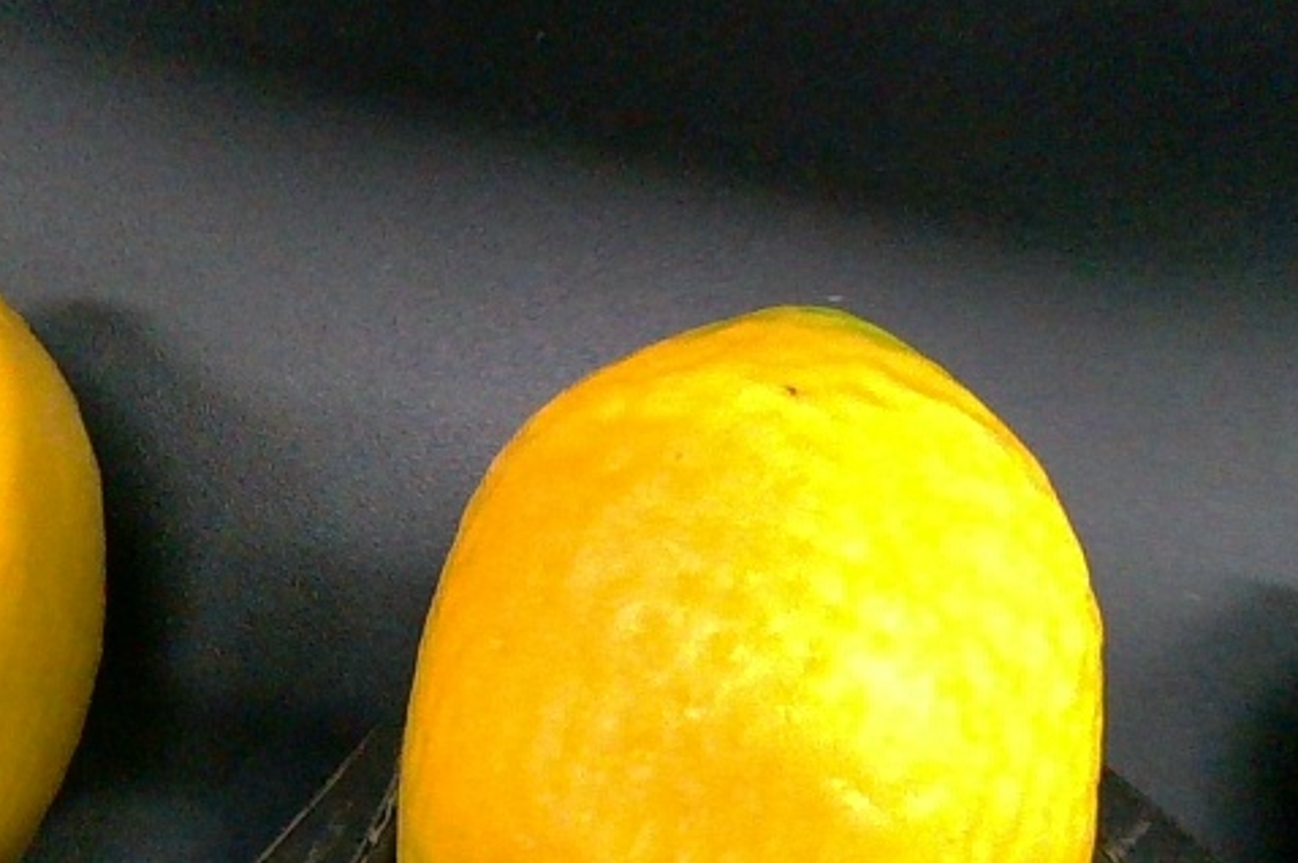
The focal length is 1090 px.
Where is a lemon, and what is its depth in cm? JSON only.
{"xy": [756, 736], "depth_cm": 6.2}
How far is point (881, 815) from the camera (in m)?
0.062
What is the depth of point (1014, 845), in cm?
6.6
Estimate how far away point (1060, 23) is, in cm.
13.6
